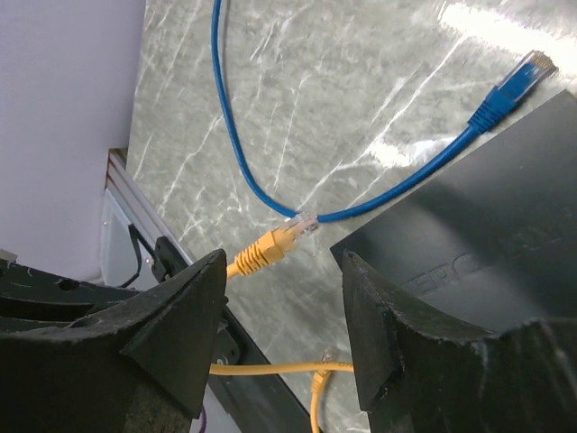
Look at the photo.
(1) Seen from the camera, which is farther off, the spot at pixel column 430, row 101 or the spot at pixel column 110, row 68?
Solution: spot at pixel column 110, row 68
(2) nearer the camera? the spot at pixel column 328, row 168 or the spot at pixel column 141, row 206
Solution: spot at pixel column 328, row 168
(3) please estimate depth for the spot at pixel column 43, row 142
Report lengths in cm.
Solution: 49.6
(4) Okay, the spot at pixel column 400, row 312 versus the spot at pixel column 247, row 144: which one's closer to the camera?
Solution: spot at pixel column 400, row 312
